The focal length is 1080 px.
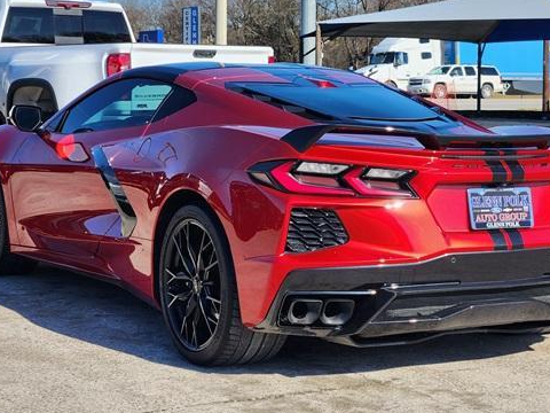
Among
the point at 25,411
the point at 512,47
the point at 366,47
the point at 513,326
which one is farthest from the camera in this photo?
the point at 366,47

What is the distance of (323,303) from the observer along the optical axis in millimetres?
4410

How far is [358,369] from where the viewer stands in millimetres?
4956

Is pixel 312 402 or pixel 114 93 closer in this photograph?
pixel 312 402

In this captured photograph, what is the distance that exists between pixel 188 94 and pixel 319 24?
66.3 feet

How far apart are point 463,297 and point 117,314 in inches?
90.9

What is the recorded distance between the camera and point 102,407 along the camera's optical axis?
171 inches

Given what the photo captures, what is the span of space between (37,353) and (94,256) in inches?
33.8

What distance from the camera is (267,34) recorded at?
70.6 meters

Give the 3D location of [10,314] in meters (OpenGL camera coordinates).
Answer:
(-1.47, -0.60, -6.07)

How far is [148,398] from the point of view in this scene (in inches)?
176

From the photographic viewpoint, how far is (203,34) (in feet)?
261

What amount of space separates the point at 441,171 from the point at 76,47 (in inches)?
316

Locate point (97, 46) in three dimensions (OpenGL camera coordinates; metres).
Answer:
(-1.88, 1.70, -11.52)

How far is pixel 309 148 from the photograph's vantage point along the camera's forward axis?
4.38 meters

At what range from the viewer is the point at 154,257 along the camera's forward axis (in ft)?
17.4

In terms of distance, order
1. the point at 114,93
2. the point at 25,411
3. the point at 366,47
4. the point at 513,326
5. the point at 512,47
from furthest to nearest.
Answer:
the point at 366,47
the point at 512,47
the point at 114,93
the point at 513,326
the point at 25,411

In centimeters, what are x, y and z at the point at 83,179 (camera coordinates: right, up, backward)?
(-106, 15, -603)

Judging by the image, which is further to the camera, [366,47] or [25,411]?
[366,47]

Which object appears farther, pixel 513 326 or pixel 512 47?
pixel 512 47

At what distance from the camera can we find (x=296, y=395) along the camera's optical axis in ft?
14.9

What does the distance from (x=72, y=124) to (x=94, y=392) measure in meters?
2.33

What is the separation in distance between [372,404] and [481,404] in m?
0.45
